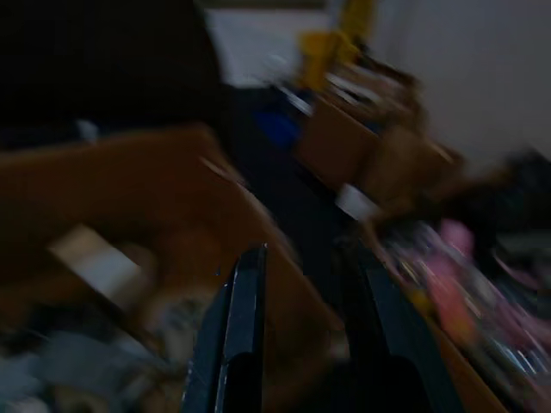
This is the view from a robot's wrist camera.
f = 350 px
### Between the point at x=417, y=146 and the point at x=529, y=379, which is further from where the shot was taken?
The point at x=417, y=146

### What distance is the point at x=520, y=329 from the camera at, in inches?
19 inches

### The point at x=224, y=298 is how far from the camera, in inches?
3 inches

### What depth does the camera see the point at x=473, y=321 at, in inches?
19 inches

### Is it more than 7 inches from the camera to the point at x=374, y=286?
Nope

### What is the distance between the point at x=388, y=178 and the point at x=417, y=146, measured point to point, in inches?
4 inches

